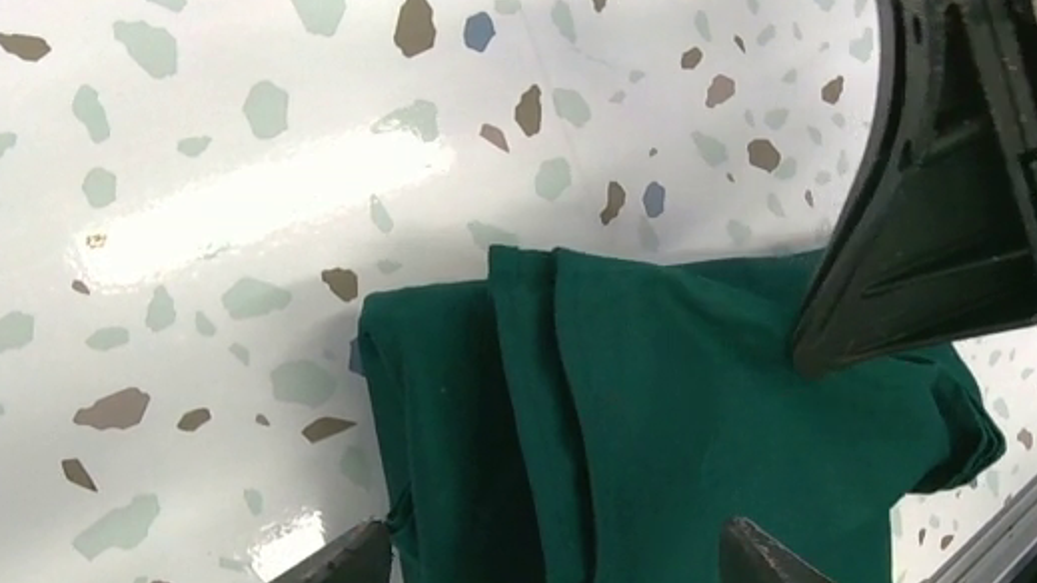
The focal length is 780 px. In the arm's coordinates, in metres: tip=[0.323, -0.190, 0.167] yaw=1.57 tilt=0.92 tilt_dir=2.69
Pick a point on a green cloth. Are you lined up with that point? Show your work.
Green cloth: at (582, 412)
Where the gripper would land if lowered straight down: (357, 450)
Gap right in the picture: about 0.057 m
Gap up in the picture: about 0.016 m
Picture right, in the arm's axes = (cos(yaw), sin(yaw)) = (cos(1.57), sin(1.57)) = (0.001, 1.000)
Picture up, in the arm's axes = (-sin(yaw), cos(yaw)) = (-1.000, 0.001)
Move = gap right * picture right + gap up * picture up = 0.057 * (0.001, 1.000) + 0.016 * (-1.000, 0.001) = (-0.016, 0.057) m
Target = tip + move = (0.323, -0.190) + (-0.016, 0.057) = (0.307, -0.133) m
Distance to move = sqrt((-0.016)^2 + 0.057^2) = 0.059 m
Lined up (within 0.02 m)? 0.059 >= 0.02, so no
